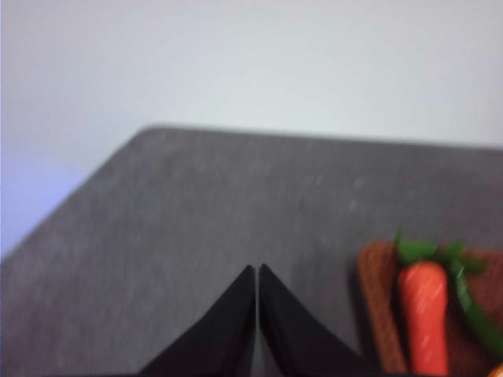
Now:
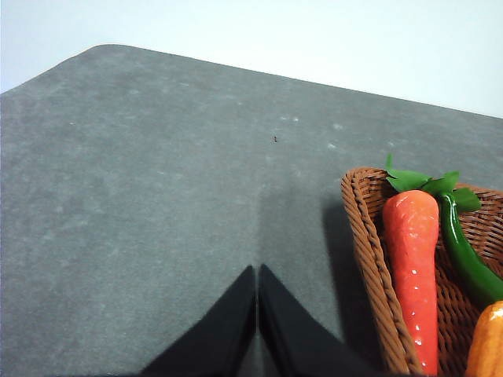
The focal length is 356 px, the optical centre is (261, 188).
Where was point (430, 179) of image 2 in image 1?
[438, 249]
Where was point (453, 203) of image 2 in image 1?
[461, 271]
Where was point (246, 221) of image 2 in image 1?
hidden
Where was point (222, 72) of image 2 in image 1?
[249, 140]
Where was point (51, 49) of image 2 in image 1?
[103, 135]
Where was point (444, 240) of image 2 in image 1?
[456, 304]
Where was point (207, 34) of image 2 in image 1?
[233, 109]
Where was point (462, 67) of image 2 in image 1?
[474, 109]
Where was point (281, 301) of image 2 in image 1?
on the gripper
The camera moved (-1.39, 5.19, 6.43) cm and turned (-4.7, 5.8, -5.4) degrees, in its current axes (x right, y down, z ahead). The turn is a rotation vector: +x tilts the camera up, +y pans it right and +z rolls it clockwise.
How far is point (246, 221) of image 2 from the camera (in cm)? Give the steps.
Same point in image 1: hidden, so can't triangulate
Estimated depth ≈ 33.2 cm
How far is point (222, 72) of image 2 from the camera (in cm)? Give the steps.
Same point in image 1: (249, 140)
Lens distortion: small
Corrected for the turn = (249, 140) rotated by (4.7, -5.8, 5.4) degrees = (218, 107)
Shift in y = 107 - 72 = 35 px
Pixels from centre = 107 - 188 = -81 px
Depth = (focal length * move down - pixels from centre * move ahead) / shift = (356 * 5.19 - (-81) * 6.43) / 35 = (1847.64 - (-520.83)) / 35 = 2368.47 / 35 = 67.7 cm
